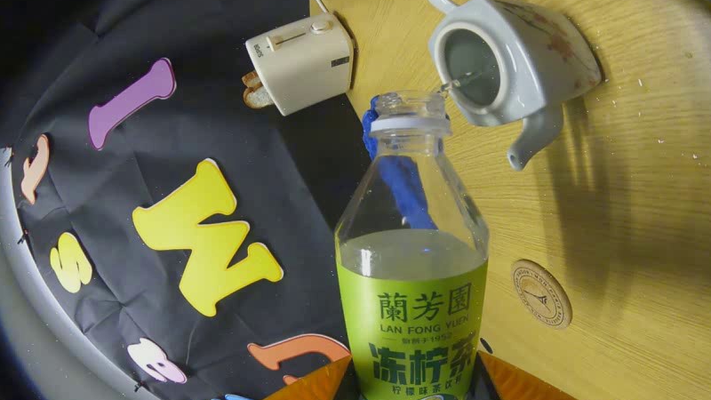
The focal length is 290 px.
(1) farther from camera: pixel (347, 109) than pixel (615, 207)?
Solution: yes
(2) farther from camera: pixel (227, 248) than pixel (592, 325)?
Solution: yes
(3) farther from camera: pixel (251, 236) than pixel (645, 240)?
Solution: yes
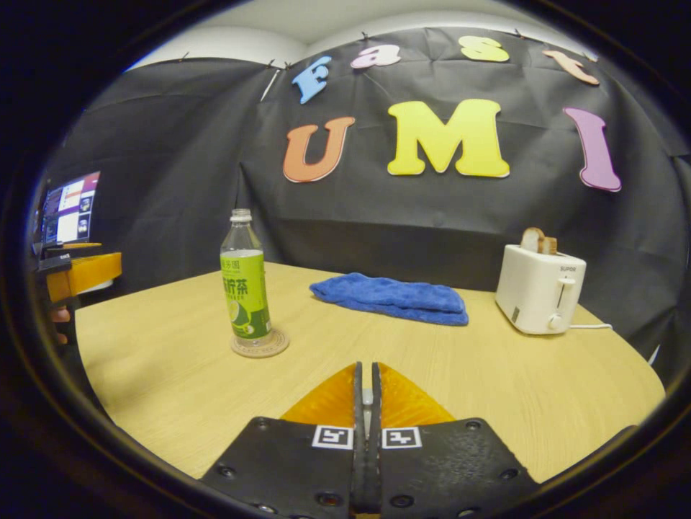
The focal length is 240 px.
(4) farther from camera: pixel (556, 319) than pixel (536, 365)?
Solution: yes
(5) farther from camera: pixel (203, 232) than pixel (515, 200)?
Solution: yes
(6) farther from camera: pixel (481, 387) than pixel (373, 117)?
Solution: no
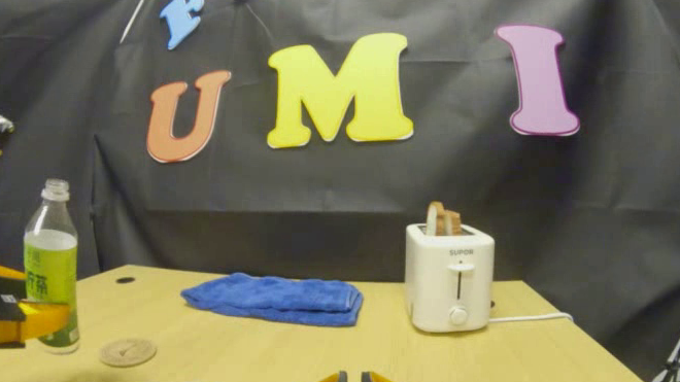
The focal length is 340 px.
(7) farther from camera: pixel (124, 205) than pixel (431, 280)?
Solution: yes
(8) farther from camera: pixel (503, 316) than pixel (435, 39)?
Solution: no
